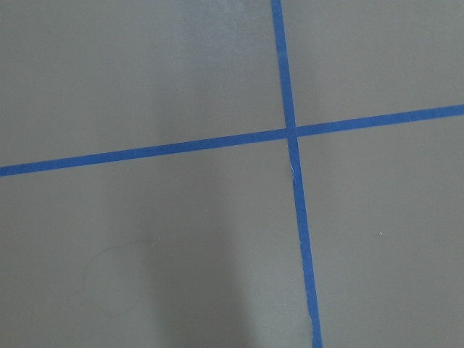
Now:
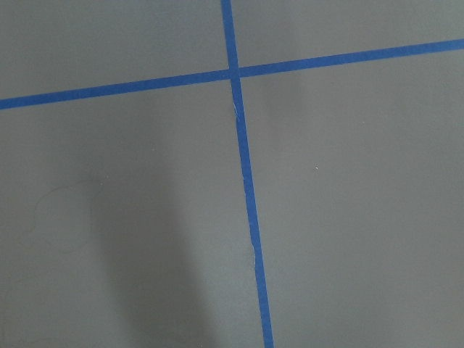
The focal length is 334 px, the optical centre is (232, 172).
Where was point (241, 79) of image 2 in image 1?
[299, 138]
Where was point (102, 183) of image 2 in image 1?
[153, 244]
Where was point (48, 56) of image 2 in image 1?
[107, 116]
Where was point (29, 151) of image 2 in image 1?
[83, 209]
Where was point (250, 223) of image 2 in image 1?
[308, 291]
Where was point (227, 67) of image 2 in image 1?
[284, 126]
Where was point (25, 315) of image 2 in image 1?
out of view
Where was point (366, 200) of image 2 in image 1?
[438, 270]
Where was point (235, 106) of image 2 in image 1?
[292, 166]
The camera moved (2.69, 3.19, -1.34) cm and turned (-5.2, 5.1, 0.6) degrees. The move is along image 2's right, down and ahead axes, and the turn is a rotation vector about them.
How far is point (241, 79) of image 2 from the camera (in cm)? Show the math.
In image 1: (299, 138)
Lens distortion: small
Without the rotation = (299, 138) rotated by (5.2, -5.1, -0.6) degrees = (269, 107)
Disparity in x = 269 − 241 = 28 px
Pixels from centre = 269 − 232 = 37 px
Depth = (focal length × move right − pixels from centre × move ahead) / disparity = (334 × 2.69 − 37 × (-1.34)) / 28 = (898.46 − (-49.58)) / 28 = 948.04 / 28 = 33.9 cm
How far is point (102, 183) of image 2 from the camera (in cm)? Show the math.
In image 1: (153, 244)
Lens distortion: small
Without the rotation = (153, 244) rotated by (5.2, -5.1, -0.6) degrees = (123, 215)
Disparity in y = 215 − 183 = 32 px
Pixels from centre = 215 − 172 = 43 px
Depth = (focal length × move down − pixels from centre × move ahead) / disparity = (334 × 3.19 − 43 × (-1.34)) / 32 = (1065.46 − (-57.62)) / 32 = 1123.08 / 32 = 35.1 cm
